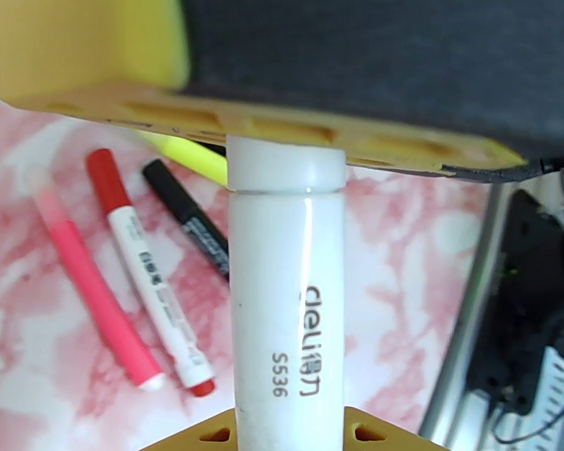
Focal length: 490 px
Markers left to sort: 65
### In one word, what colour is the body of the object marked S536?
White

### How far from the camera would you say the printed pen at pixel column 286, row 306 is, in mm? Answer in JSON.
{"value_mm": 57}

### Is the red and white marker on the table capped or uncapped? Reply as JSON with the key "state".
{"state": "capped"}

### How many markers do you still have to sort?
65 markers

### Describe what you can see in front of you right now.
A white cylindrical item printed with "deli" stands out in the centre, close to the yellow and dark parts of the gripper. Behind it, several markers or pens in pink, red and white, black, and yellow lie on a pink and white marbled surface. Some dark and metallic equipment is visible on the right.

